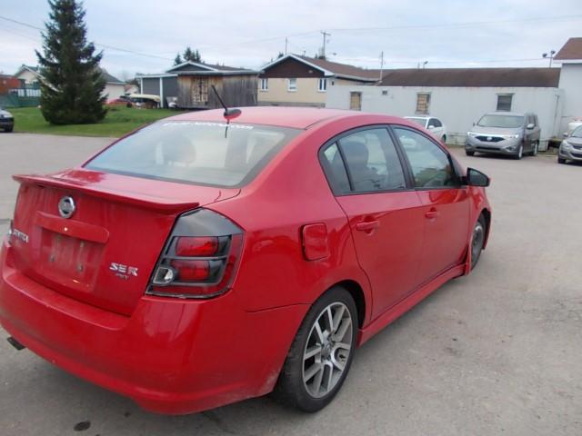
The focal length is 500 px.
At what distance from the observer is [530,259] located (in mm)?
5914

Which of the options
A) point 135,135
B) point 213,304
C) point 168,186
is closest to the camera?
point 213,304

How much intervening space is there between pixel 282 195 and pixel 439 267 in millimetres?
2182

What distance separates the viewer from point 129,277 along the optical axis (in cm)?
225

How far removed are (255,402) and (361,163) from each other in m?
1.59

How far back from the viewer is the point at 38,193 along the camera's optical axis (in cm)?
267

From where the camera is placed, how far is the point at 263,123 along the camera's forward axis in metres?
3.12

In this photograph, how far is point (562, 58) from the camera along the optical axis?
26844mm

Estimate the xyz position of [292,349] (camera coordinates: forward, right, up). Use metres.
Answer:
(2.58, 0.01, -0.67)

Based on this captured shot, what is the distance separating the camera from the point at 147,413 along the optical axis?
2773 mm

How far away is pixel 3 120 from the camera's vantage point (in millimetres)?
25594

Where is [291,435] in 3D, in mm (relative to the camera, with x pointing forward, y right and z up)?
(2613, 2, -1129)

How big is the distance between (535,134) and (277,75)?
1133 inches

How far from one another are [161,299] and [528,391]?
92.8 inches

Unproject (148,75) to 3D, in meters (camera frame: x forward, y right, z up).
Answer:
(58.22, -16.43, 16.43)

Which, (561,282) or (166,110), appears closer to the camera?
(561,282)

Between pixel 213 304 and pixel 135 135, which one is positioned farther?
pixel 135 135

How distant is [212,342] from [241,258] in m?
0.38

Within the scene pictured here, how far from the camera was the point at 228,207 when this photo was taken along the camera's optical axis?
230 cm

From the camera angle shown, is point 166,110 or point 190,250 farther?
point 166,110

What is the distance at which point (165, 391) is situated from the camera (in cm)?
216

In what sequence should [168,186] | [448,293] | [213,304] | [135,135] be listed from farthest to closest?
[448,293], [135,135], [168,186], [213,304]

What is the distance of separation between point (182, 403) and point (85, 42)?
114ft
